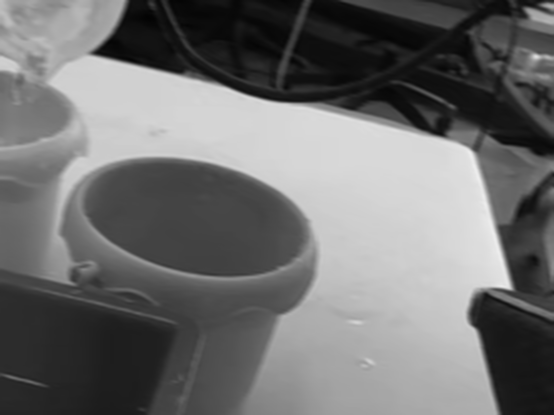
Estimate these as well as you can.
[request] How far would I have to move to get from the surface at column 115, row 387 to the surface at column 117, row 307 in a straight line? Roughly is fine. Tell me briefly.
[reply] My estimate is 0.04 meters.
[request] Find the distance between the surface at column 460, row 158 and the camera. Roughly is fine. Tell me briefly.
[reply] That's 0.71 meters.
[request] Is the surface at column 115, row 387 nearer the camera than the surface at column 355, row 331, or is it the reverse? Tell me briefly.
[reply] The surface at column 115, row 387 is nearer.
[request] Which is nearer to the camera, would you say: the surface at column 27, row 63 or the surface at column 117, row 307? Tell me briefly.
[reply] The nearer one is the surface at column 117, row 307.
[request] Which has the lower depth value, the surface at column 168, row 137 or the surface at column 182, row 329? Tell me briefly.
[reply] It looks like the surface at column 182, row 329 is nearer.
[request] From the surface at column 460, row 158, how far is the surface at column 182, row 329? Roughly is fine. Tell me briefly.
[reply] approx 0.47 meters
